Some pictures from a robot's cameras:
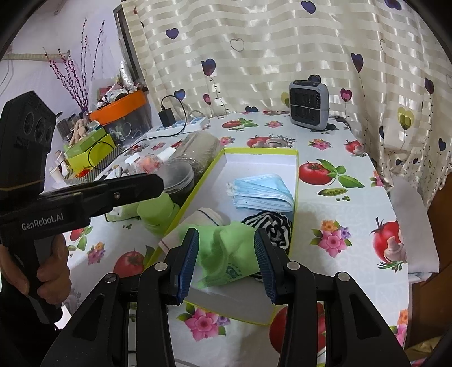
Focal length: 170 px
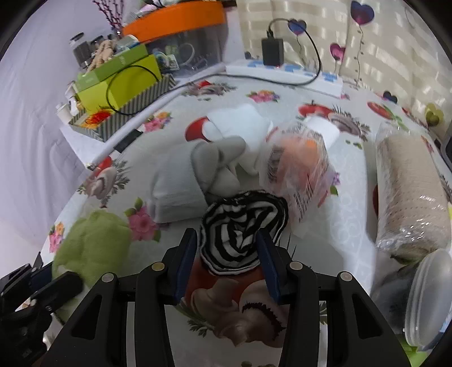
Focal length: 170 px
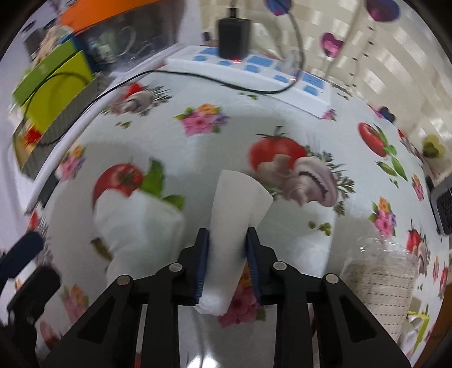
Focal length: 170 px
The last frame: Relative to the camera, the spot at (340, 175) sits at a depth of 15.7cm.
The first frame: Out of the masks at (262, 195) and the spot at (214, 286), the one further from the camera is the masks at (262, 195).
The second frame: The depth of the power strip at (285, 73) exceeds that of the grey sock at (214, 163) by 15.5cm.
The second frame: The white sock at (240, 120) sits 14.6cm from the camera.
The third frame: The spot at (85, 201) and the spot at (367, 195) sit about 31.0cm from each other.
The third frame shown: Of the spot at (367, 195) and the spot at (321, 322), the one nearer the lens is the spot at (321, 322).
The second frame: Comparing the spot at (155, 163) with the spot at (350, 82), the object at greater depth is the spot at (350, 82).
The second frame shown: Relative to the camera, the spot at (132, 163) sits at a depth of 20.6cm.
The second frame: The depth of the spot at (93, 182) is 20.2cm.
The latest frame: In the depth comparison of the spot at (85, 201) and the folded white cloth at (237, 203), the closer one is the folded white cloth at (237, 203).
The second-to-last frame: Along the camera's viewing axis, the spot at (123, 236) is 10.2cm out.
